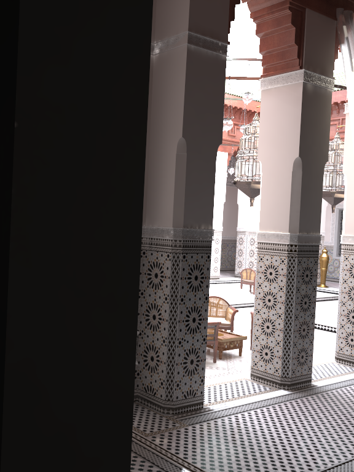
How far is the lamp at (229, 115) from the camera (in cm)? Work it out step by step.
Edge pixels: (231, 77), (227, 131)
True span: about 36.0 cm
Apparent span = sqrt((231 - 227)^2 + (131 - 77)^2) = 54 px
Focal length: about 550 px
Distance from the camera = focal length * true span / apparent span = 550 * 36.0 / 54 = 366.7 cm
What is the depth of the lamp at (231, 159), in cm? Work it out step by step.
Edge pixels: (236, 148), (231, 174)
True span: about 32.3 cm
Apparent span = sqrt((236 - 231)^2 + (174 - 148)^2) = 26 px
Distance from the camera = focal length * true span / apparent span = 550 * 32.3 / 26 = 683.3 cm
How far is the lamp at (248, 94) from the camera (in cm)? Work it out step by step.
Edge pixels: (248, 58), (246, 107)
True span: about 39.5 cm
Apparent span = sqrt((248 - 246)^2 + (107 - 58)^2) = 49 px
Distance from the camera = focal length * true span / apparent span = 550 * 39.5 / 49 = 443.4 cm
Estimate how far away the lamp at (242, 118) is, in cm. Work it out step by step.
Edge pixels: (247, 103), (240, 131)
True span: about 30.3 cm
Apparent span = sqrt((247 - 240)^2 + (131 - 103)^2) = 29 px
Distance from the camera = focal length * true span / apparent span = 550 * 30.3 / 29 = 574.7 cm
